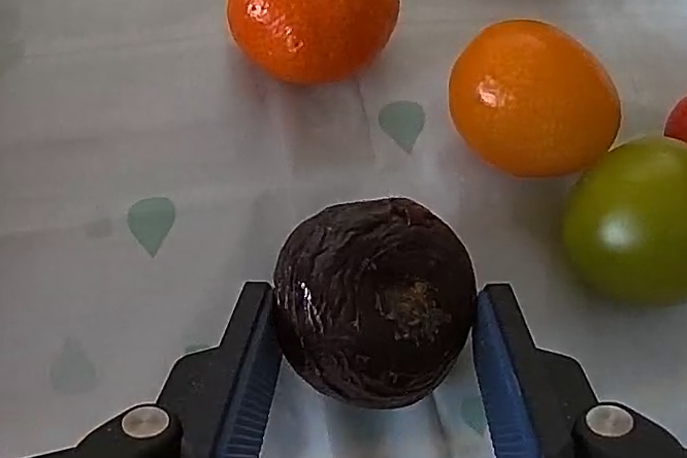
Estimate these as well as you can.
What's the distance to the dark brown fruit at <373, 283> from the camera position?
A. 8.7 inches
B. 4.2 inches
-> B. 4.2 inches
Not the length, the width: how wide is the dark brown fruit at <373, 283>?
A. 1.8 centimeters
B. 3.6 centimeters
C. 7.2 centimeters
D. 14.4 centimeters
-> B. 3.6 centimeters
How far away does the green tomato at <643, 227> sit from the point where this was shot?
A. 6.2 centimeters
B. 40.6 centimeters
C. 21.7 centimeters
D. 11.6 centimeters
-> D. 11.6 centimeters
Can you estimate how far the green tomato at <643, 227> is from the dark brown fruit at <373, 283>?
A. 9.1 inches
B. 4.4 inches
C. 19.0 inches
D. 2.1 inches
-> D. 2.1 inches
